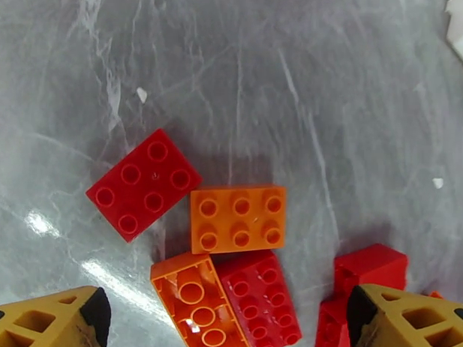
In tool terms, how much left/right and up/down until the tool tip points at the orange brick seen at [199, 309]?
left: 1.9 cm, then down: 5.6 cm
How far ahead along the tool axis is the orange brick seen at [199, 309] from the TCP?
3.4 cm
